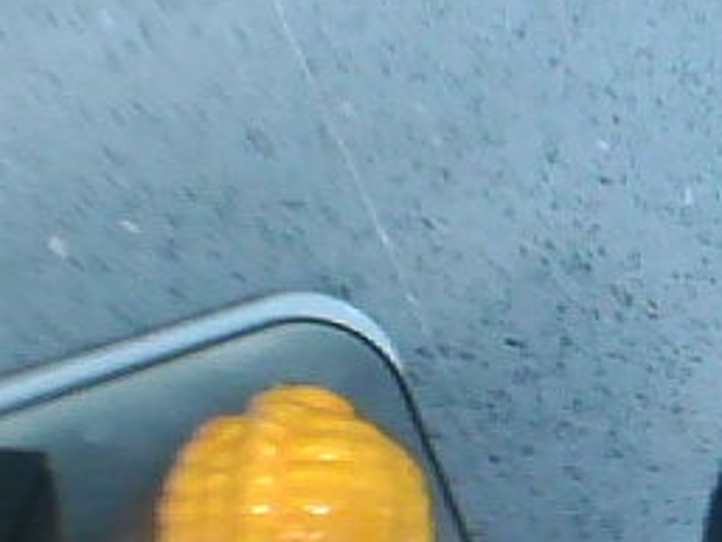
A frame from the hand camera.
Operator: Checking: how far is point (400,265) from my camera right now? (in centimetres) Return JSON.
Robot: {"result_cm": 31.4}
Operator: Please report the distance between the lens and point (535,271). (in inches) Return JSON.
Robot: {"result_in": 12.7}
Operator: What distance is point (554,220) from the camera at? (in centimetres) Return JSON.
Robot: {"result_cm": 32.8}
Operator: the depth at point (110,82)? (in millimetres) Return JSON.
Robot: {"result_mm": 312}
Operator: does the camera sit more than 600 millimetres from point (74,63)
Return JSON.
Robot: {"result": false}
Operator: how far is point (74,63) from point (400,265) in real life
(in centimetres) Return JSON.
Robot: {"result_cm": 8.7}
